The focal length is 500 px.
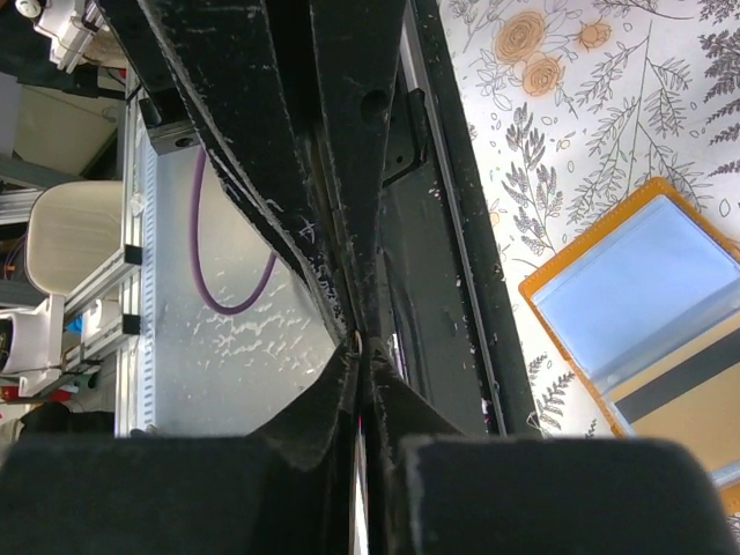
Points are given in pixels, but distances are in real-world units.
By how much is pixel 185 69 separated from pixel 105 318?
29.94 inches

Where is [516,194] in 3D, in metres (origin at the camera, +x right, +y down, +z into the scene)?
(0.100, -0.057, 0.344)

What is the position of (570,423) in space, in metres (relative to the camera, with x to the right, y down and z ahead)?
(0.118, 0.086, 0.294)

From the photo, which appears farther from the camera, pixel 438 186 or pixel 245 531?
pixel 438 186

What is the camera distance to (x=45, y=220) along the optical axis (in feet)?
4.094

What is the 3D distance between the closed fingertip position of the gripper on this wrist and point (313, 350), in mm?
305

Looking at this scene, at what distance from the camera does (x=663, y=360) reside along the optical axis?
25.6 centimetres

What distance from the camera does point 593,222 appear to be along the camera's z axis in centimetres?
30.5

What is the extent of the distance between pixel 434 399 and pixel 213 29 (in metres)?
0.308

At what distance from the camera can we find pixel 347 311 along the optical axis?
0.468 feet

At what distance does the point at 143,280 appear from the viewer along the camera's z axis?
0.715m

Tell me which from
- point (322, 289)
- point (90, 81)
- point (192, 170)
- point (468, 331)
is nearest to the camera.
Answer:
point (322, 289)

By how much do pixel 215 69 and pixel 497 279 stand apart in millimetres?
277

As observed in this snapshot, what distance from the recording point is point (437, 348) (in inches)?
14.34

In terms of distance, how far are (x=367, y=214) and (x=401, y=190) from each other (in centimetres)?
28.8

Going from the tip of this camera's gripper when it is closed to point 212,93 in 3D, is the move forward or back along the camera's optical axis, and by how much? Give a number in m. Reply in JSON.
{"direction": "back", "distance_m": 0.049}

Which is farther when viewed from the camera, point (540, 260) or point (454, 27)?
point (454, 27)

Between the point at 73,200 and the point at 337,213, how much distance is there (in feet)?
4.661

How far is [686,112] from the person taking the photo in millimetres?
281

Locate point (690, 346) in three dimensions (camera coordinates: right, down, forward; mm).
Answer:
(161, 35, 250)

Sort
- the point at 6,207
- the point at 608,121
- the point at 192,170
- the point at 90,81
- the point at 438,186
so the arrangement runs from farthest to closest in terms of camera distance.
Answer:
the point at 6,207
the point at 90,81
the point at 192,170
the point at 438,186
the point at 608,121

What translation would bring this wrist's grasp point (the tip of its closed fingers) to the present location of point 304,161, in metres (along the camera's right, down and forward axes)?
(-0.013, -0.048, -0.030)

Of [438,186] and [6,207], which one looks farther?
[6,207]

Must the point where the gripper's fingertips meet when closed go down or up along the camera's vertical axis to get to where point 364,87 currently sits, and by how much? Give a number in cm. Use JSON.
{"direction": "up", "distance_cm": 6.2}

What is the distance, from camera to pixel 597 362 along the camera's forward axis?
281 millimetres

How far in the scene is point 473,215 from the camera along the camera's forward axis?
36.6cm

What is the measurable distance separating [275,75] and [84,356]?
0.800m
